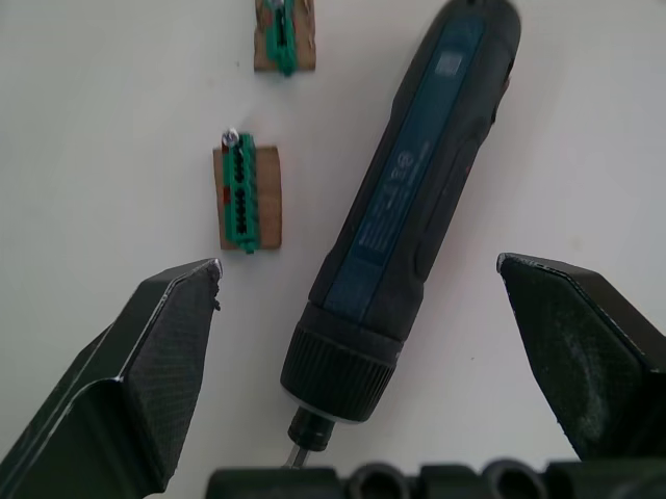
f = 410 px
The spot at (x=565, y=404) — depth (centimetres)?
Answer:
about 7.6 cm
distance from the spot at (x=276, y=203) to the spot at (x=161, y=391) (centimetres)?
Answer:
about 11.0 cm
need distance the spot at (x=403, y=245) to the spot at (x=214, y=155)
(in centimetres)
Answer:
about 9.0 cm
